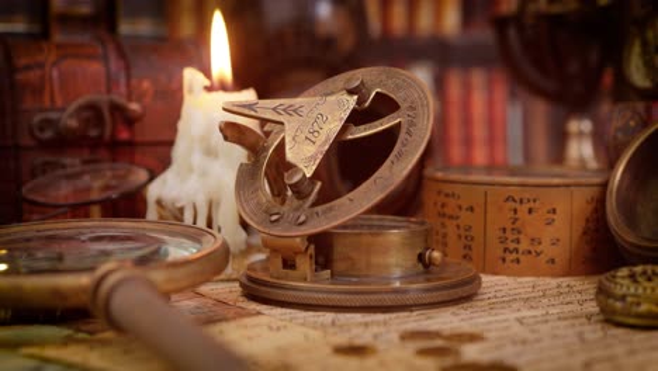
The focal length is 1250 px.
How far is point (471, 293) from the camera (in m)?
0.423
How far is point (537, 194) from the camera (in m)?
0.466
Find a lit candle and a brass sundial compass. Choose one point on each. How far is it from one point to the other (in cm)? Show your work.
Lit candle: pixel (205, 151), depth ~ 46.3 cm
Brass sundial compass: pixel (339, 225), depth ~ 42.8 cm
Difference in the image plane ~ 5.6 cm
Depth difference = 46.3 - 42.8 = 3.5 cm
Total distance = sqrt(difference in the image plane**2 + depth difference**2) = sqrt(5.6**2 + 3.5**2) = 6.6 cm
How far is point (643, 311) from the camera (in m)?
0.384
